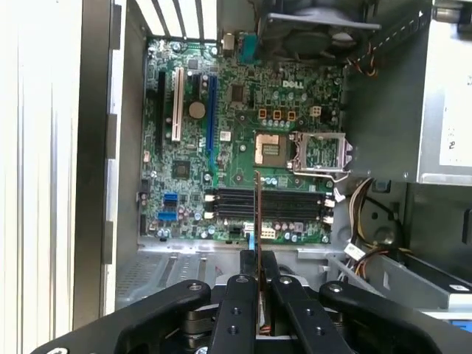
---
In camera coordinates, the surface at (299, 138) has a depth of 366 millimeters.
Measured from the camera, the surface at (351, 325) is 101 millimeters away.
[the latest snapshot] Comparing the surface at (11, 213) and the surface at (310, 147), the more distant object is the surface at (310, 147).
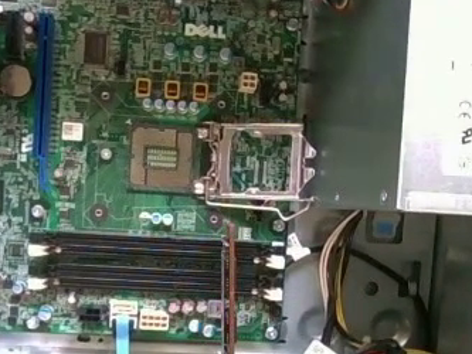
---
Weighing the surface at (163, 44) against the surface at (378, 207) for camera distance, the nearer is the surface at (378, 207).
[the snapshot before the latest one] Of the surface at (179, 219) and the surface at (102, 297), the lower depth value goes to the surface at (102, 297).
